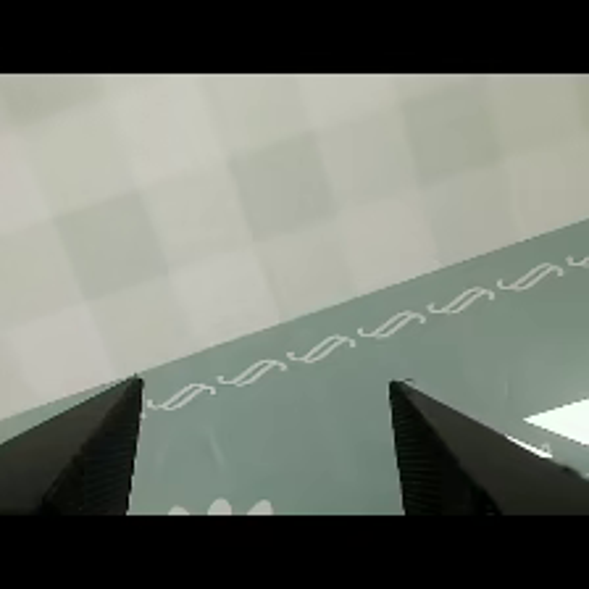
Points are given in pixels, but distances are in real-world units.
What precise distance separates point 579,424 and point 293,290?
6.63 inches

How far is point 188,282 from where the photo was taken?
28.8 cm

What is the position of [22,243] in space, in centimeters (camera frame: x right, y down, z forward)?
(-11.0, -2.7, 27.6)

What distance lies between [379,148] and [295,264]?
64mm

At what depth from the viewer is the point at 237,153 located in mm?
277

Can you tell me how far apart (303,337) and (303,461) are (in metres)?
0.06

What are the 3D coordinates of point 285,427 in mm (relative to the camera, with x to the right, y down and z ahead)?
(5, 60, 310)

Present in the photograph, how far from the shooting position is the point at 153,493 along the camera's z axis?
0.31 metres

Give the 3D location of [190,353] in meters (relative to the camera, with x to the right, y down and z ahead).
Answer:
(-0.039, 0.023, 0.297)

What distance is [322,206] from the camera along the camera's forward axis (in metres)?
0.29

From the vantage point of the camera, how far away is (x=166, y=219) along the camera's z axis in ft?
0.92

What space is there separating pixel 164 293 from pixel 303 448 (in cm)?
10.3

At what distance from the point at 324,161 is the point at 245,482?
16.0 cm

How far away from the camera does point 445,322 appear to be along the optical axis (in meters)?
0.31

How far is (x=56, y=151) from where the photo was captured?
0.881 ft

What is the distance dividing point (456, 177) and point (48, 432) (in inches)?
9.53

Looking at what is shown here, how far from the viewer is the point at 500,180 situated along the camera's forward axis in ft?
0.96

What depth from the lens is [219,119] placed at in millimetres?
273
